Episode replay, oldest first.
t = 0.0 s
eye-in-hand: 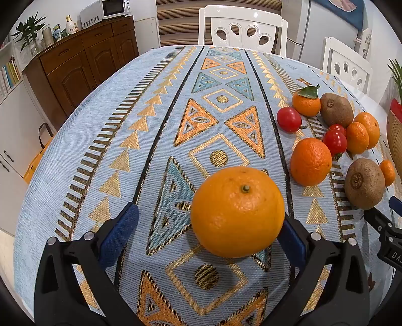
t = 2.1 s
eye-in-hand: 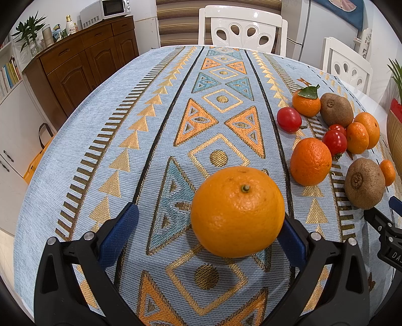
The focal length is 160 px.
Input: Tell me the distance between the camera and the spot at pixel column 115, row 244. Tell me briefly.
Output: Somewhere near 0.072 m.
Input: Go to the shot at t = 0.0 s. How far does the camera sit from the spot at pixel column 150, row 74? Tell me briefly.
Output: Estimated at 0.266 m.
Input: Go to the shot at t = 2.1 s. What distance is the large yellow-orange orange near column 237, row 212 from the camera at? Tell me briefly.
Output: I'd estimate 0.067 m.
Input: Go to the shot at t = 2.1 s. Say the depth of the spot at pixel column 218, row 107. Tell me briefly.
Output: Close to 0.189 m.
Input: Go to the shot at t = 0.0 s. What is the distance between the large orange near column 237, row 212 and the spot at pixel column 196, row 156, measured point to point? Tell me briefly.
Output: They're about 0.085 m apart.
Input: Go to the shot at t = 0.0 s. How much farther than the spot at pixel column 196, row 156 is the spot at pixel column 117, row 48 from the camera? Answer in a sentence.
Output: The spot at pixel column 117, row 48 is 0.838 m farther back.
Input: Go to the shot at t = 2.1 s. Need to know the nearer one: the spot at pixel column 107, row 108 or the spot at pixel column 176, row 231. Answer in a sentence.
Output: The nearer one is the spot at pixel column 176, row 231.
